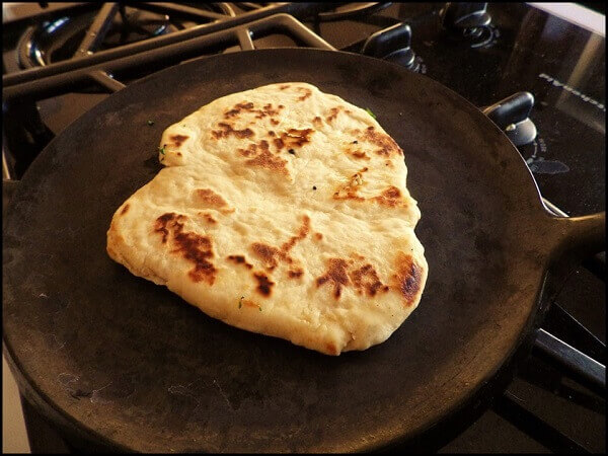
Is the stove knob at (392, 46) at a shallower depth than the naan bread?
A. No
B. Yes
A. No
Distance of the surface at (345, 355) from camera < 22 centimetres?
A. Yes
B. No
B. No
Compute the depth of the surface at (451, 312) in camera coordinates.
A. 44.1 centimetres
B. 83.8 centimetres
C. 23.2 centimetres
D. 12.2 centimetres
A. 44.1 centimetres
Depth estimate for the surface at (439, 172), please.
A. 50.0 centimetres
B. 24.0 centimetres
C. 11.5 centimetres
D. 5.5 centimetres
A. 50.0 centimetres
Kindly provide the distance between the surface at (238, 67) and the stove knob at (392, 46).
A. 5.5 centimetres
B. 11.9 centimetres
C. 2.6 centimetres
D. 25.7 centimetres
B. 11.9 centimetres
I'd like to know the distance between the naan bread at (281, 219) and the surface at (451, 312).
A. 10.8 centimetres
B. 22.9 centimetres
C. 2.4 centimetres
D. 5.1 centimetres
A. 10.8 centimetres
Please tell me the depth of the surface at (238, 67) as seen from the camera.
A. 8.3 centimetres
B. 56.3 centimetres
C. 15.7 centimetres
D. 29.8 centimetres
B. 56.3 centimetres
Can you estimate how far the surface at (345, 355) is from the surface at (439, 172)?
A. 22.0 centimetres
B. 13.9 centimetres
C. 34.7 centimetres
D. 54.8 centimetres
B. 13.9 centimetres
